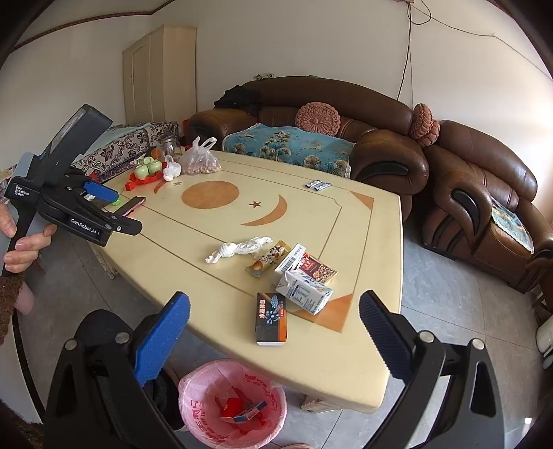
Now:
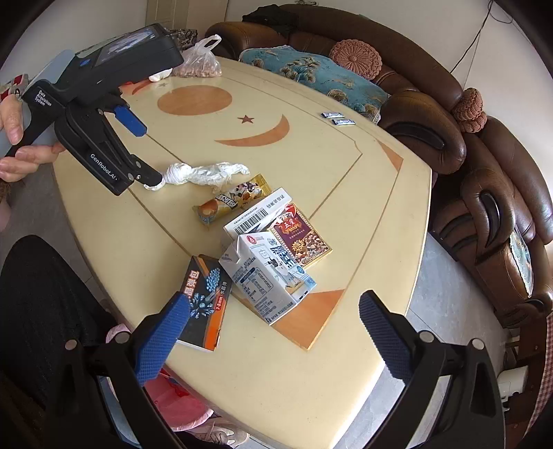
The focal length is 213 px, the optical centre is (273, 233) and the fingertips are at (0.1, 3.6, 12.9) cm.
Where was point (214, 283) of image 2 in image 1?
[275, 303]
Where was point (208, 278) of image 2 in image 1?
[271, 301]
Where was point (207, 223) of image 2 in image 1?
[258, 275]
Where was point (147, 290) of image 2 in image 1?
[230, 321]
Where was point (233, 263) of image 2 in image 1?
[286, 287]
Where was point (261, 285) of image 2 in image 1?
[303, 292]
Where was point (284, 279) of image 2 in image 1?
[315, 287]
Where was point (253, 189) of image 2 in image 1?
[280, 250]
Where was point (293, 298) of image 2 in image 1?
[322, 293]
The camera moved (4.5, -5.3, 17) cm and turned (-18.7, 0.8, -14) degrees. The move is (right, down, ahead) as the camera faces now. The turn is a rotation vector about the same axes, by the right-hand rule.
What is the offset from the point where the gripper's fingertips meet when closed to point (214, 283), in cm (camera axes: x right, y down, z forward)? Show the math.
Match in image 1: (275, 303)
Lens distortion: small
Corrected for the turn = (275, 303) rotated by (18.7, -0.8, 14) degrees = (264, 230)
Disparity in y = 230 - 283 = -53 px
Pixels from centre = 230 - 233 = -3 px
Depth = (focal length * move down - pixels from centre * move ahead) / disparity = (213 * (-5.3) - (-3) * 17) / (-53) = (-1128.9 - (-51)) / (-53) = -1077.9 / (-53) = 20.3 cm
Right of the camera ≈ -6.0 cm
Down from the camera ≈ 5.0 cm
From the fingertips = (right, down, depth) - fingertips = (-6.0, 5.0, 20.3) - (0.1, 3.6, 12.9) = (-6.1, 1.4, 7.4) cm
If I closed now, would that point be between the fingertips? no
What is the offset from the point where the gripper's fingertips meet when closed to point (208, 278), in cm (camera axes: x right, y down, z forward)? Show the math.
Match in image 1: (271, 301)
Lens distortion: small
Corrected for the turn = (271, 301) rotated by (18.7, -0.8, 14) degrees = (261, 227)
Disparity in x = 261 - 208 = 53 px
Pixels from centre = 261 - 273 = -12 px
Depth = (focal length * move right - pixels from centre * move ahead) / disparity = (213 * 4.5 - (-12) * 17) / 53 = (958.5 - (-204)) / 53 = 1162.5 / 53 = 21.9 cm
Right of the camera ≈ -7.0 cm
Down from the camera ≈ 4.9 cm
From the fingertips = (right, down, depth) - fingertips = (-7.0, 4.9, 21.9) - (0.1, 3.6, 12.9) = (-7.1, 1.3, 9.0) cm
If I closed now, would that point be between the fingertips? no
